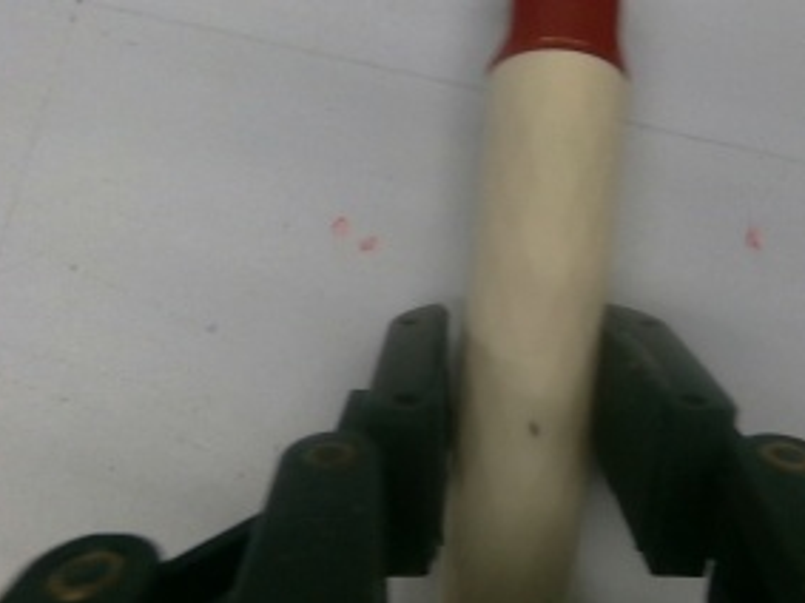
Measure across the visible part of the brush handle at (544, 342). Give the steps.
Physical size ≈ 1.9 cm
Edges: (463, 334), (596, 348)
Size in the image = sqrt((596 - 463)^2 + (348 - 334)^2) = 134 px
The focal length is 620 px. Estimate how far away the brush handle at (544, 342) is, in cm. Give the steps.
Distance from the camera = focal length * physical size / size in the image = 620 * 1.9 / 134 = 8.8 cm
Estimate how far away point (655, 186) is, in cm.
11.5
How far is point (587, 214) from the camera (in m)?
0.085
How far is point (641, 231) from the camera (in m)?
0.114
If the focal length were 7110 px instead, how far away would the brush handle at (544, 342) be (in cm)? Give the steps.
Distance from the camera = focal length * physical size / size in the image = 7110 * 1.9 / 134 = 100.8 cm
